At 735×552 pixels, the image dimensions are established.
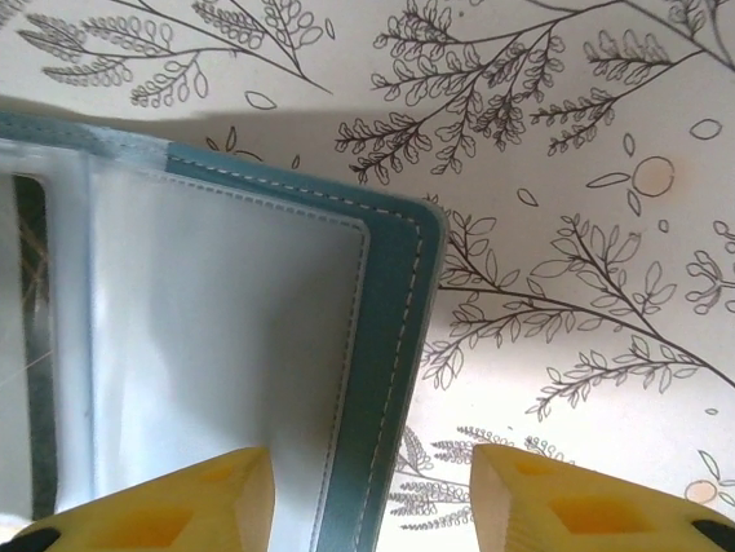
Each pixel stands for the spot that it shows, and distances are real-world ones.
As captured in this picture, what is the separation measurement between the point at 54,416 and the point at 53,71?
0.076 metres

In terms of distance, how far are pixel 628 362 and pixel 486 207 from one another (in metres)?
0.054

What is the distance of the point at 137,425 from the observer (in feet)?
0.380

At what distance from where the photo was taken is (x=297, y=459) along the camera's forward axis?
115 millimetres

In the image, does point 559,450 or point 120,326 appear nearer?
point 120,326

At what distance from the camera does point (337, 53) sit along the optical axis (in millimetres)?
102

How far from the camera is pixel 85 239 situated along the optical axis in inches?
4.13

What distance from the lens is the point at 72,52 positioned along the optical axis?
102 mm

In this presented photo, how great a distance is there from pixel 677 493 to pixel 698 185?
0.277 ft

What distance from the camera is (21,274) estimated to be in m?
0.104

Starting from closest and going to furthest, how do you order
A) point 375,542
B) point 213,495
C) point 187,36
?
point 213,495, point 187,36, point 375,542

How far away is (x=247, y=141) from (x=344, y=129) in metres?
0.021

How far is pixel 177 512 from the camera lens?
7.0cm

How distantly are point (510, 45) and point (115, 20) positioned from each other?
0.080 meters

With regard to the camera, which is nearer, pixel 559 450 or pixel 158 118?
pixel 158 118

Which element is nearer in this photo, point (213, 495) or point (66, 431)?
point (213, 495)

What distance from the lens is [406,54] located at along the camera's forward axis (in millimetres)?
102

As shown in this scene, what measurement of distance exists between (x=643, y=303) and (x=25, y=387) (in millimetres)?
144

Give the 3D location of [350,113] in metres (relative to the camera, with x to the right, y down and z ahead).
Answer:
(-0.004, -0.034, 0.106)

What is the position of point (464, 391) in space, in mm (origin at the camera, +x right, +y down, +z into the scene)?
(24, 29, 127)

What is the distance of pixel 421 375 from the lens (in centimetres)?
12.5

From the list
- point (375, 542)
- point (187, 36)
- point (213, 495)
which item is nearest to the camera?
point (213, 495)

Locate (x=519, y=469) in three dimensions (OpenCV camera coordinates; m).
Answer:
(0.024, 0.030, 0.079)
